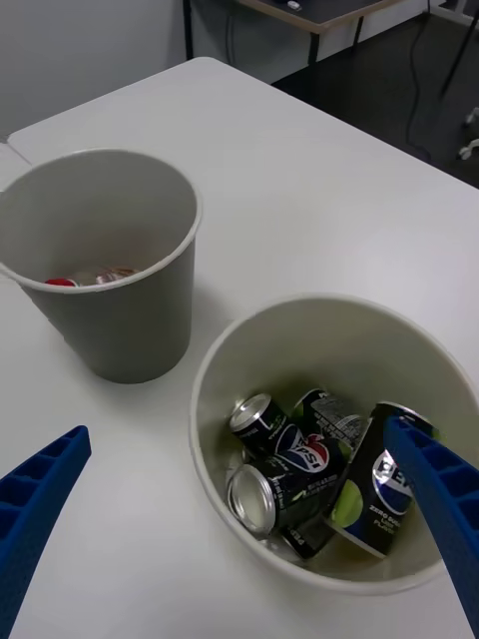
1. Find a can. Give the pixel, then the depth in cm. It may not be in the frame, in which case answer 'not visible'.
(285, 449), 34 centimetres
